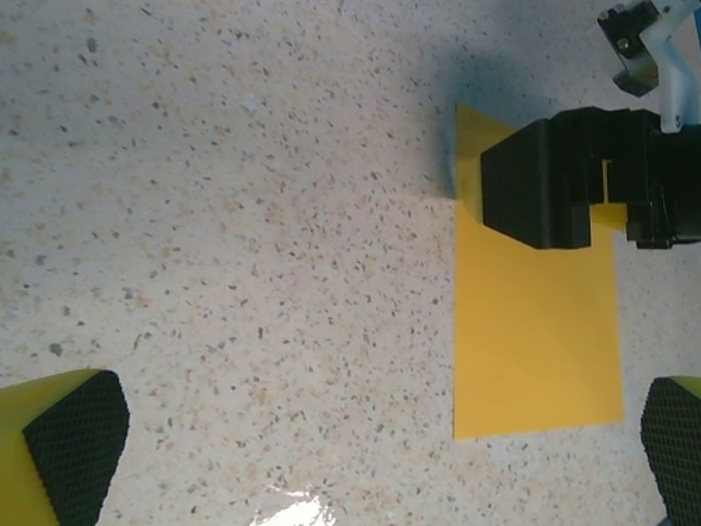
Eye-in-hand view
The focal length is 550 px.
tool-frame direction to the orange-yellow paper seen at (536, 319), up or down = down
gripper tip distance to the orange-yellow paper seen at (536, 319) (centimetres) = 27.7
